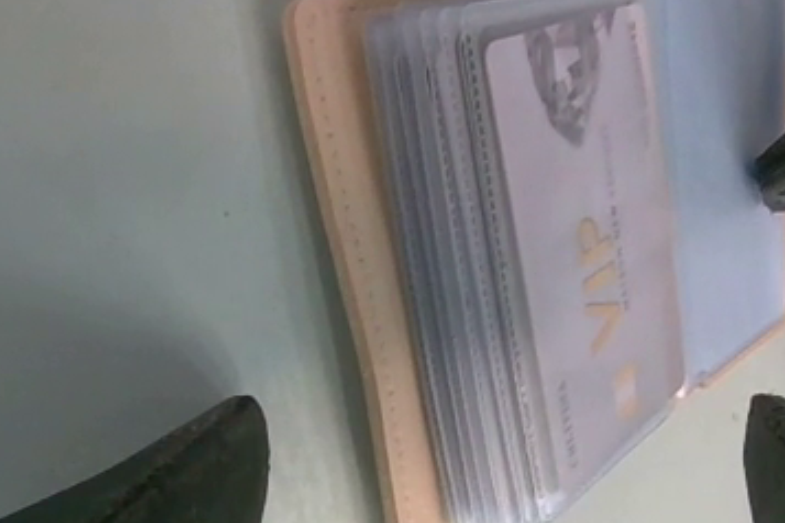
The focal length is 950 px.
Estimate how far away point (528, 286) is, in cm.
16.8
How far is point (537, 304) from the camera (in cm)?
16.9
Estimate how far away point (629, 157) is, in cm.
19.0
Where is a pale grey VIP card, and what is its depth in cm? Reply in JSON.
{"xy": [566, 71], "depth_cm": 17.1}
